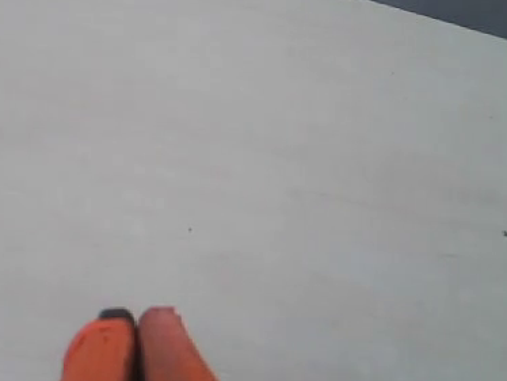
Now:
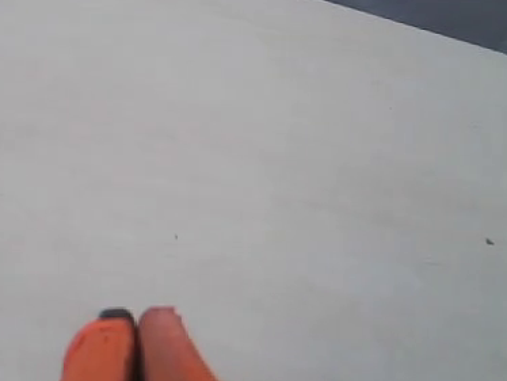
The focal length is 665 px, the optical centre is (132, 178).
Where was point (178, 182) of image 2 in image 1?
[188, 175]
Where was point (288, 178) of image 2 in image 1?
[299, 170]
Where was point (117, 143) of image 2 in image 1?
[127, 136]
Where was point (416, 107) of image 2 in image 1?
[430, 99]
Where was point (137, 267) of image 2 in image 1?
[147, 260]
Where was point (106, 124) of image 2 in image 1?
[116, 117]
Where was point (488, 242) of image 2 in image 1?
[506, 234]
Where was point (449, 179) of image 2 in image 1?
[463, 171]
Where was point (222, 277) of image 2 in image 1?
[233, 269]
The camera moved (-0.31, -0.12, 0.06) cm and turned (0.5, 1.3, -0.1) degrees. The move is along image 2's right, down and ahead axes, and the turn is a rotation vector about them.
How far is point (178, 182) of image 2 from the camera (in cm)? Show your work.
In image 1: (188, 175)
Lens distortion: small
With the camera's turn undone = (188, 175) rotated by (-0.5, -1.3, 0.1) degrees = (173, 181)
Disparity in x = 173 - 178 = -5 px, too small to triangulate
Estimated depth ≈ 44.7 cm
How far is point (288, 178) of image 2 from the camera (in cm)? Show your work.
In image 1: (299, 170)
Lens distortion: small
With the camera's turn undone = (299, 170) rotated by (-0.5, -1.3, 0.1) degrees = (283, 176)
Disparity in x = 283 - 288 = -5 px, too small to triangulate
Estimated depth ≈ 46.6 cm
